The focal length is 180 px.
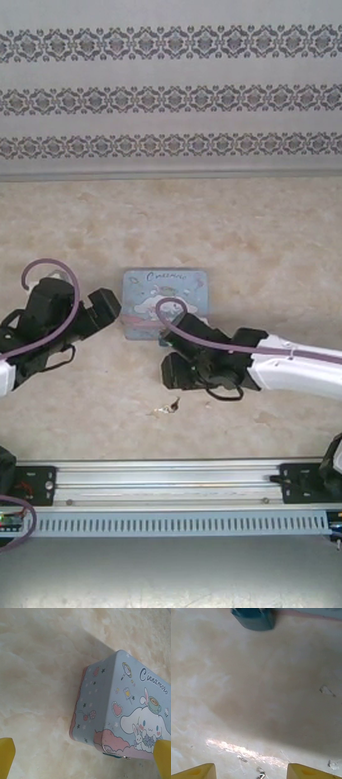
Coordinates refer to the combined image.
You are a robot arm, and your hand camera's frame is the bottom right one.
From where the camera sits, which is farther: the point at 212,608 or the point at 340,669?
the point at 212,608

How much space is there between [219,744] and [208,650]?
0.081 metres

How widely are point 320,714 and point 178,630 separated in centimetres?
13.9

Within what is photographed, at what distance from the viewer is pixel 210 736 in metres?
0.154

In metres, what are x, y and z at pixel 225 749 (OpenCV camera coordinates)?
(-0.027, 0.048, 0.151)

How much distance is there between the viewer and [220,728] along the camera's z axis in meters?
0.151

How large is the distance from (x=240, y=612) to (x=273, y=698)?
64 mm

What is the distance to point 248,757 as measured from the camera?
0.477 feet

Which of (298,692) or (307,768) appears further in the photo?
(298,692)

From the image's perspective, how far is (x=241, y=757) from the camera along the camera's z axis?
5.79 inches

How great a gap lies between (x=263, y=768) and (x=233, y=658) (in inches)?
3.61

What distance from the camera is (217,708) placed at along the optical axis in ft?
0.496

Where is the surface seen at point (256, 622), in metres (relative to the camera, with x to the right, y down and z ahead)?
(0.000, -0.048, 0.124)

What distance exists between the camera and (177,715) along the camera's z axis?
0.532 feet

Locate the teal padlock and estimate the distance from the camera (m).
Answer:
(253, 614), 0.115 m

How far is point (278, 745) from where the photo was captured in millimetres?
139

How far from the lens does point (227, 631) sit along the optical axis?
147mm
